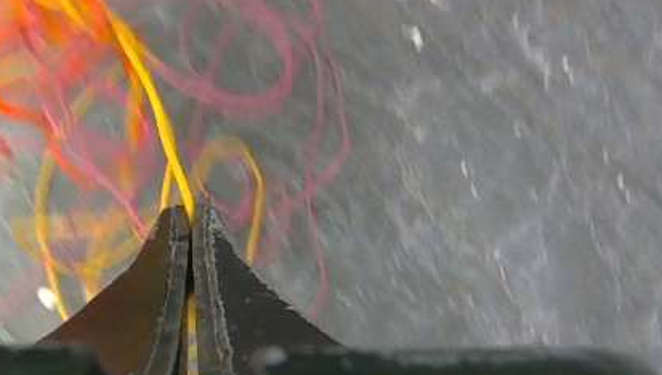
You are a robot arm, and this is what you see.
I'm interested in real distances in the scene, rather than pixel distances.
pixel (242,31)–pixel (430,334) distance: 15.8 centimeters
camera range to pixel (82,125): 28.6 centimeters
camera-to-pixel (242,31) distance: 31.1 centimeters
